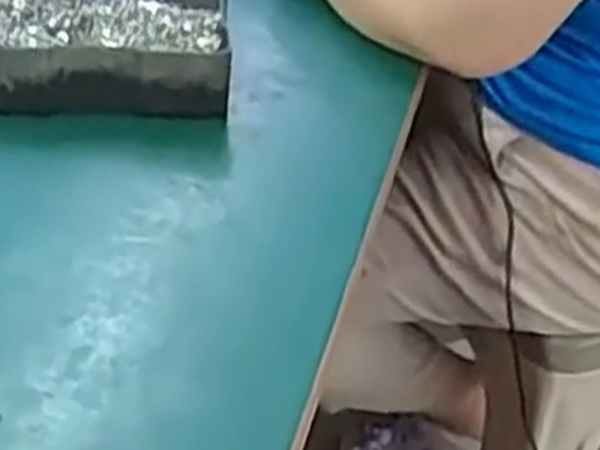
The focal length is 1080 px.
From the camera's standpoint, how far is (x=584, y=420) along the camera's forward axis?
914 millimetres

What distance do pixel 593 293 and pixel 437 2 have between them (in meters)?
0.271

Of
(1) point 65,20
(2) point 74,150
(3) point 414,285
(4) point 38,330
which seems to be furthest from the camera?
(3) point 414,285

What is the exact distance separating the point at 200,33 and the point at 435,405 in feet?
1.614

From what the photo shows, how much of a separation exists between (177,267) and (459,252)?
358 mm

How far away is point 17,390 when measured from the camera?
0.479m

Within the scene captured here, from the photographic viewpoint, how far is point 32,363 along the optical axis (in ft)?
1.616

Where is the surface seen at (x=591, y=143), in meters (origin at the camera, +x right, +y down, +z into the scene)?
(0.217, -0.061, 0.810)

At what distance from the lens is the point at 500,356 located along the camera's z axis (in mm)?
1049

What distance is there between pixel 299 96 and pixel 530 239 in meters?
0.241

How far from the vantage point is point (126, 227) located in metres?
0.573

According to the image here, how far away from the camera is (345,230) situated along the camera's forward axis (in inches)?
23.47

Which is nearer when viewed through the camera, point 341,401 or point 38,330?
point 38,330

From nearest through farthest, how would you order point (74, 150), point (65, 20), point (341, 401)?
point (74, 150), point (65, 20), point (341, 401)

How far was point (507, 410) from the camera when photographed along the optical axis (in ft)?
3.563

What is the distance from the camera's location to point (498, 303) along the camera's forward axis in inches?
34.58

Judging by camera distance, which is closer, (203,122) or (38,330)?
(38,330)

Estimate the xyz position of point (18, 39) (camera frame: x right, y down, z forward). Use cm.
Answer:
(-17.9, -11.8, 68.5)

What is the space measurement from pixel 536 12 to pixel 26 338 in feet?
1.297

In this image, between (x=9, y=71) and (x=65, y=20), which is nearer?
(x=9, y=71)

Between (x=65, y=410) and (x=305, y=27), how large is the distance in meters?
0.376

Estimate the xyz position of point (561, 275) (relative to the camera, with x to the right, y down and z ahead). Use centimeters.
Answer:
(20.1, 3.8, 83.3)

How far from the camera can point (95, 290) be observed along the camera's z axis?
0.530 m
